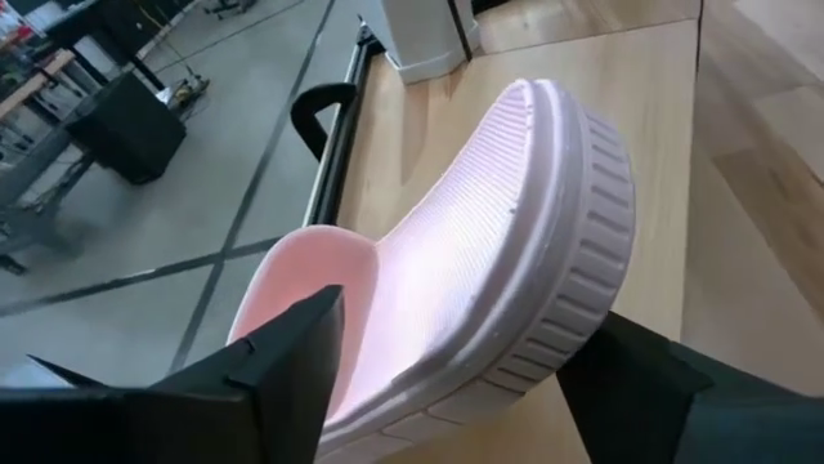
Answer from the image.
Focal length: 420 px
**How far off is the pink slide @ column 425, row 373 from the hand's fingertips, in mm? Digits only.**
23

